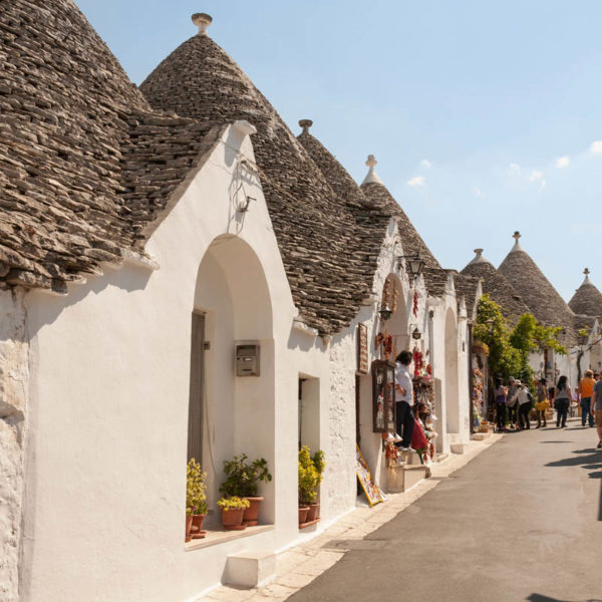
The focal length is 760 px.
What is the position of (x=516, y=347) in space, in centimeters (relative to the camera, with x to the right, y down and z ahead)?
(779, 169, 2744)

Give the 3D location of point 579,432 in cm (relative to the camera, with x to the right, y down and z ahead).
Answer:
(706, 335, 1922)

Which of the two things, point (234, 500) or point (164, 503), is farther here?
point (234, 500)

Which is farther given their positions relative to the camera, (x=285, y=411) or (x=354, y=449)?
(x=354, y=449)

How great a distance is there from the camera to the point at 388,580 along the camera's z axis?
22.2 ft

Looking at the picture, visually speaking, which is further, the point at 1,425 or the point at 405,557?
the point at 405,557

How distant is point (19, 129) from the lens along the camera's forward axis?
254 inches

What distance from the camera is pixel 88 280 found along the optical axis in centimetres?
526

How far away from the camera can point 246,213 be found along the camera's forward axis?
807cm

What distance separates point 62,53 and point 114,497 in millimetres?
5186

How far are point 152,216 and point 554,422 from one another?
21.8 m

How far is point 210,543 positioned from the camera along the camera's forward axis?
6.72m

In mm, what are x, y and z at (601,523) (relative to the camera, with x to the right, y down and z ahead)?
(3367, 2490, 8492)

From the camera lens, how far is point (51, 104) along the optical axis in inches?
287

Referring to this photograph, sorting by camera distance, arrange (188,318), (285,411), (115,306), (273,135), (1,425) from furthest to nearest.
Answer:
(273,135) → (285,411) → (188,318) → (115,306) → (1,425)

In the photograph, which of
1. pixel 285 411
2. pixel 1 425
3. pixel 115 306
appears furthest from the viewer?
pixel 285 411

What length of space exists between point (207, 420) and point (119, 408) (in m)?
2.46

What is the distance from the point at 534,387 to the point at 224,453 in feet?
70.4

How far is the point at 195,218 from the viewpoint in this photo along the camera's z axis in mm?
6961

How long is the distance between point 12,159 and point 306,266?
6.33 metres

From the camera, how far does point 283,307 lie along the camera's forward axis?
28.9ft

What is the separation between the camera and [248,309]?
8.52 metres

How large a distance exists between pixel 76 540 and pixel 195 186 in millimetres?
3381
